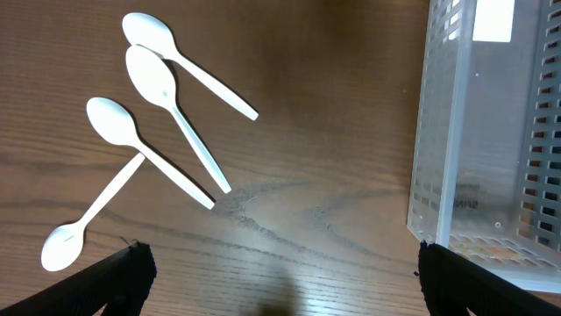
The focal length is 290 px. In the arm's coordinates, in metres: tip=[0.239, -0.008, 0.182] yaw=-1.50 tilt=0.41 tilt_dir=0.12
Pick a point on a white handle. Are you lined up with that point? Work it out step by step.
White handle: pixel (168, 169)
Going straight down, the gripper lands at: (286, 183)
Gap right in the image ≈ -0.120 m
Gap up in the image ≈ 0.013 m
Image right, in the arm's axes = (cos(yaw), sin(yaw)) = (cos(-1.50), sin(-1.50)) = (0.071, -0.997)
Image up, in the arm's axes = (-sin(yaw), cos(yaw)) = (0.997, 0.071)
Move = gap right * image right + gap up * image up = -0.120 * (0.071, -0.997) + 0.013 * (0.997, 0.071) = (0.004, 0.121) m
New position = tip + move = (0.239, -0.008) + (0.004, 0.121) = (0.243, 0.113) m
Length of the move = sqrt(0.004^2 + 0.121^2) = 0.121 m
Lined up (within 0.02 m)? 0.121 >= 0.02, so no
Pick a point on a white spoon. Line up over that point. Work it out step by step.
White spoon: pixel (63, 245)
Going straight down, the gripper lands at: (286, 183)
Gap right in the image ≈ -0.236 m
Gap up in the image ≈ -0.068 m
Image right, in the arm's axes = (cos(yaw), sin(yaw)) = (cos(-1.50), sin(-1.50)) = (0.071, -0.997)
Image up, in the arm's axes = (-sin(yaw), cos(yaw)) = (0.997, 0.071)
Move = gap right * image right + gap up * image up = -0.236 * (0.071, -0.997) + (-0.068) * (0.997, 0.071) = (-0.085, 0.230) m
New position = tip + move = (0.239, -0.008) + (-0.085, 0.230) = (0.154, 0.222) m
Length of the move = sqrt((-0.085)^2 + 0.230^2) = 0.245 m
Lined up before moving (within 0.02 m)? 0.245 >= 0.02, so no
